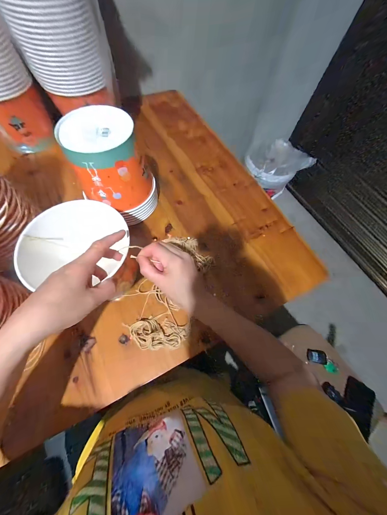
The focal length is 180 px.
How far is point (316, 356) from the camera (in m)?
0.621
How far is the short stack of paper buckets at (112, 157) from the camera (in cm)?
40.3
